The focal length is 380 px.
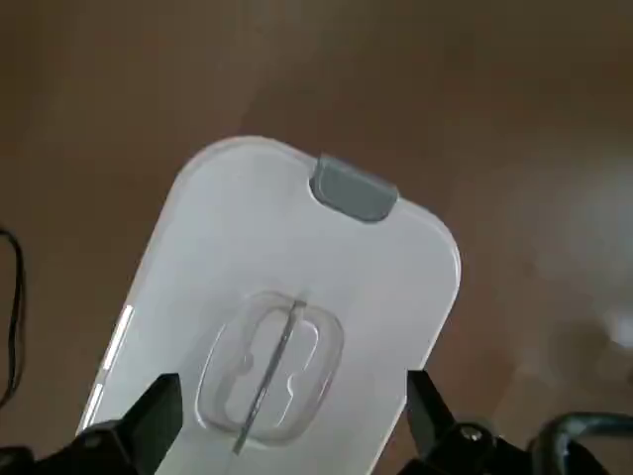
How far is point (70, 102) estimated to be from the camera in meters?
0.384

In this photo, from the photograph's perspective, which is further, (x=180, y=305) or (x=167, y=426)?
(x=180, y=305)

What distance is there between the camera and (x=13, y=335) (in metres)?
0.413

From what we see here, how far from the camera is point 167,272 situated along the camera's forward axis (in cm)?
27.5

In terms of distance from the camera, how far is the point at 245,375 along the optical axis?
0.304m

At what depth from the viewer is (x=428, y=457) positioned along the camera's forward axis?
0.280ft

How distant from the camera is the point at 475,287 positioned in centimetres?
48.4

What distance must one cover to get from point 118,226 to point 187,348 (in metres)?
0.192

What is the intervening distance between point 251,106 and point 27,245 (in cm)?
27.7

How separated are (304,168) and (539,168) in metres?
0.342

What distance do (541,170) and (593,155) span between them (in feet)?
0.242

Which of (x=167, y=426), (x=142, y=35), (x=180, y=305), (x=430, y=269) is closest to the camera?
(x=167, y=426)

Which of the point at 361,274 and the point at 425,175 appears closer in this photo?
the point at 361,274

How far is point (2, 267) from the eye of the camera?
40.1 cm

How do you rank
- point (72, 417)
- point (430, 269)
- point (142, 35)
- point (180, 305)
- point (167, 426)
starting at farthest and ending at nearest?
point (72, 417) → point (142, 35) → point (430, 269) → point (180, 305) → point (167, 426)

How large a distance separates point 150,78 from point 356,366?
34.4cm

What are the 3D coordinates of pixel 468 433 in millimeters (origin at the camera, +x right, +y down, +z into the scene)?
(37, 48, 92)

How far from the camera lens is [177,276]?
0.277 m

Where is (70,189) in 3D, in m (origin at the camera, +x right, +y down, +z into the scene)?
(-0.256, -0.050, 0.397)

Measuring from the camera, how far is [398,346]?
31.5 cm

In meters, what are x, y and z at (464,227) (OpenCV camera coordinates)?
(0.180, -0.012, 0.467)

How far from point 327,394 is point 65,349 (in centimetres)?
30.7
